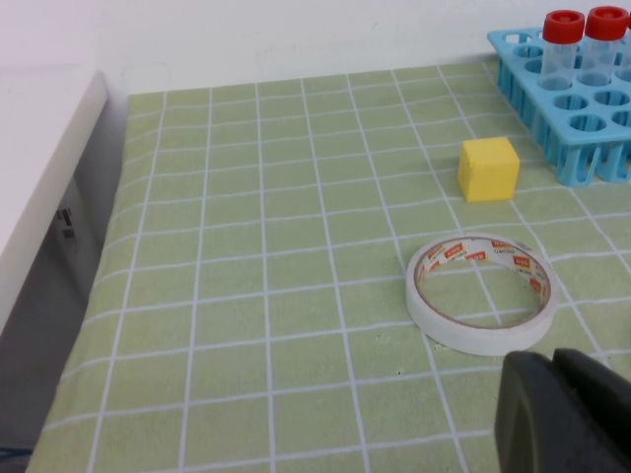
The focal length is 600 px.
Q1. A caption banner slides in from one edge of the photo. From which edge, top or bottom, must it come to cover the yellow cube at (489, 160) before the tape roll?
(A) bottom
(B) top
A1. (B)

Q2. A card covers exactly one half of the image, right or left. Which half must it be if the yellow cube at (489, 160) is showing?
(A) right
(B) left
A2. (B)

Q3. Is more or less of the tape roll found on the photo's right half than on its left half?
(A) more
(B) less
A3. (A)

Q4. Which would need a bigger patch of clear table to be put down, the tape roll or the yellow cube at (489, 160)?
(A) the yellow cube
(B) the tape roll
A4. (B)

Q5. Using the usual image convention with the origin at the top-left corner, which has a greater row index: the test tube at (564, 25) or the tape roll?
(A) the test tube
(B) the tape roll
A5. (B)

